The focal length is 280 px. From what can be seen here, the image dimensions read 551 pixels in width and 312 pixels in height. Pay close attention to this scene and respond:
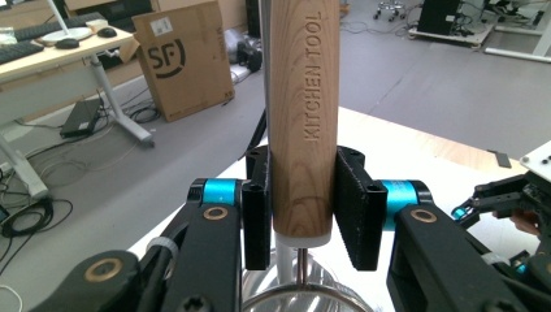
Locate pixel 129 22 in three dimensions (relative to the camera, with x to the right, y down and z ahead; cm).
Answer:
(-104.9, -95.5, 200.5)

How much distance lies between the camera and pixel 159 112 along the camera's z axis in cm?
196.2

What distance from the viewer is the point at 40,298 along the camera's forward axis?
1.015 meters

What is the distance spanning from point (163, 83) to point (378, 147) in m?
1.479

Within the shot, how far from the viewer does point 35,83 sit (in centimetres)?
142.9

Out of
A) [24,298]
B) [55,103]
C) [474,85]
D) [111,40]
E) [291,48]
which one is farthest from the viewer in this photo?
[474,85]

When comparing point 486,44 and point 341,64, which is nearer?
point 341,64

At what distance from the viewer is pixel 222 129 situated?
70.44 inches

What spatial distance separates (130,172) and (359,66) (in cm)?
199.3

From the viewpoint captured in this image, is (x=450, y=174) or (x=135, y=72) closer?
(x=450, y=174)

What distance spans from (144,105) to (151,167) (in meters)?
0.714

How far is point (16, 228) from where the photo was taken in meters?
1.251

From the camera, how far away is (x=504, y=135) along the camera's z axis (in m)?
1.659

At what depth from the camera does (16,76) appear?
107.1 cm

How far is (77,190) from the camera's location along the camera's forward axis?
1414mm

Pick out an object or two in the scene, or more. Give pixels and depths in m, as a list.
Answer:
- handle (302, 117): 0.083 m

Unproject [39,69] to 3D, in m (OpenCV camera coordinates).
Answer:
(-0.940, -0.344, 1.114)

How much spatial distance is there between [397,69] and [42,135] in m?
2.671
